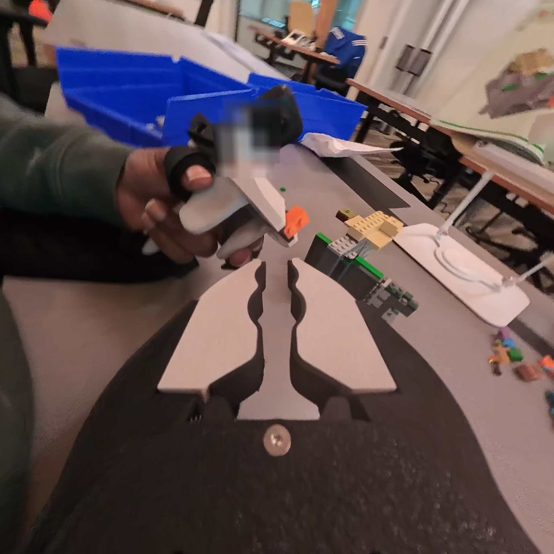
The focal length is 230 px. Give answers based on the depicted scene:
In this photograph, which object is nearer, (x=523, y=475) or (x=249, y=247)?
(x=249, y=247)

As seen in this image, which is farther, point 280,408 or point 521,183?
point 521,183

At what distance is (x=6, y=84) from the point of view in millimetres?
756

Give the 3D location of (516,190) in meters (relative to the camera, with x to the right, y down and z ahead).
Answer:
(1.230, -0.446, 1.192)

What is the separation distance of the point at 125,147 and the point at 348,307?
0.769 feet

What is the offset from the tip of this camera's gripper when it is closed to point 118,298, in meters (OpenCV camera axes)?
(-0.155, 0.030, 0.082)

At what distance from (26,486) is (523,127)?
58.1cm

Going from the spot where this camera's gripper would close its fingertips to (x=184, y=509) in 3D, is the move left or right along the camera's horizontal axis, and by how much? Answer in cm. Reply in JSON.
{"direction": "left", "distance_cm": 1.6}

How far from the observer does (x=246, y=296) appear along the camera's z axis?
9.7 cm

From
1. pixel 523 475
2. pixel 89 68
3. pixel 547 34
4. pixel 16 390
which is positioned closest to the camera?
pixel 16 390

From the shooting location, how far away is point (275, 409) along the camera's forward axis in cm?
19.6

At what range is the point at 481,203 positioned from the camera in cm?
190.6

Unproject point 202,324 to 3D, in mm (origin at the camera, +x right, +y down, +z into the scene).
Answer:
(-27, 17, 84)

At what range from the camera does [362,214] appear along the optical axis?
47.5 centimetres

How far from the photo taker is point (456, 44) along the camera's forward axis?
362.2 cm

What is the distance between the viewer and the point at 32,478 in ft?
0.454

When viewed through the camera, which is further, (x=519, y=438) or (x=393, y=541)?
(x=519, y=438)

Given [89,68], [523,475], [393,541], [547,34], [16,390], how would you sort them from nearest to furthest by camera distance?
[393,541], [16,390], [523,475], [547,34], [89,68]

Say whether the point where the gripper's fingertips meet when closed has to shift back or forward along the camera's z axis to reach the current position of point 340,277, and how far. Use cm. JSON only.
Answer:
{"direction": "forward", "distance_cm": 11.1}

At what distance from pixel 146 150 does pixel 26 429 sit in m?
0.213

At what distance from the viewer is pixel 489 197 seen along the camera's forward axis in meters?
1.362

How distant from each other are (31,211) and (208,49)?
1.203m

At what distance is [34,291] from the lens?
0.691ft

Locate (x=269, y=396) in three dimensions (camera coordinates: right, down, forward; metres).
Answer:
(-0.007, 0.103, 0.201)

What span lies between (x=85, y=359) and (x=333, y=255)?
229 millimetres

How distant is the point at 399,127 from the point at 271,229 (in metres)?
2.140

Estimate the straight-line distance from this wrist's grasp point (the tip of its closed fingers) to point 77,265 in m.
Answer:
0.205
